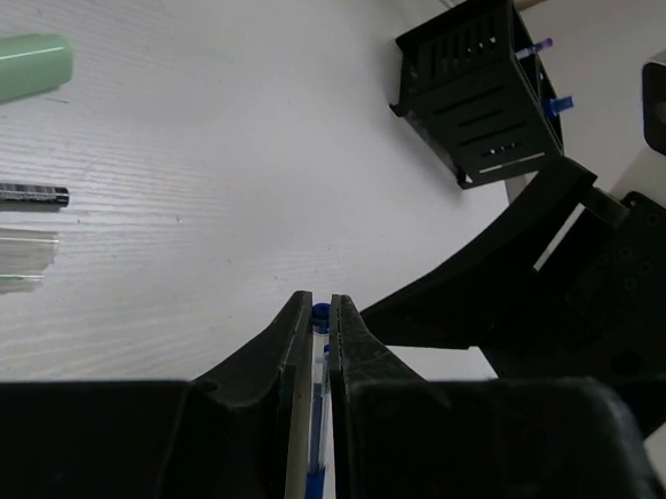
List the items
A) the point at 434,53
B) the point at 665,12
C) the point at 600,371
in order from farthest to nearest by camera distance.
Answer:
the point at 665,12
the point at 434,53
the point at 600,371

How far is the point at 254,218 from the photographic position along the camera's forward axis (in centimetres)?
30.4

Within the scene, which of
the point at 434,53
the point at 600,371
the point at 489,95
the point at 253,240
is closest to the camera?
the point at 600,371

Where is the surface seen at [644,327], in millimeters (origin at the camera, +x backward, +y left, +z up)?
(-142, -102, -25)

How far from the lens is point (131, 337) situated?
8.83 inches

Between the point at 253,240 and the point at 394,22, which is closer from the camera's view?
the point at 253,240

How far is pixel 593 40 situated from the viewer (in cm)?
74.5

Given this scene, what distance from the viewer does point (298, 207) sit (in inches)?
13.35

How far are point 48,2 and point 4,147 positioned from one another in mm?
81

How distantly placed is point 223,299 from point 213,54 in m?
0.163

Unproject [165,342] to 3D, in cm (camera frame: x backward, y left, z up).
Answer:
(-23.8, 8.9, -4.9)

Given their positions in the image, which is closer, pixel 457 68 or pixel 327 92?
pixel 327 92

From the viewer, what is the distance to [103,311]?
21.6 cm

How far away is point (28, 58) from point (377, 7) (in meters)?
0.407

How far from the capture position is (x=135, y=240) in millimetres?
235

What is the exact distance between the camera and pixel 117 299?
22.2 centimetres

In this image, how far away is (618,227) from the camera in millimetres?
167

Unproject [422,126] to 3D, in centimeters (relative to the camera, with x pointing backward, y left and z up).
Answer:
(-53.9, -10.8, 14.8)

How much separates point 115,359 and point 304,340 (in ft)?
0.502

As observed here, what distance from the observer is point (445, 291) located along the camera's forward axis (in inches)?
7.53

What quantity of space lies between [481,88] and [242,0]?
24.1 cm

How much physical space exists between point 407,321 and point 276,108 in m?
0.214

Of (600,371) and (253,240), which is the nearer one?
(600,371)
